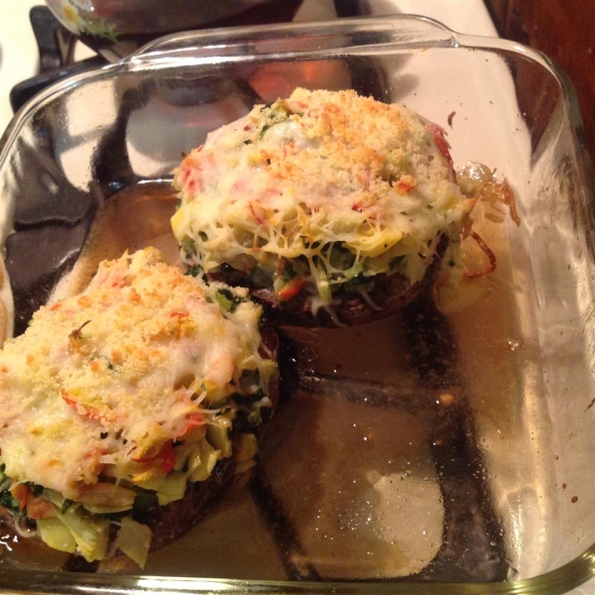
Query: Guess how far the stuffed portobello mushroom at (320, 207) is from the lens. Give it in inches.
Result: 12.7
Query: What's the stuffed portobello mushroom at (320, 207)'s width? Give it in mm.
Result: 100
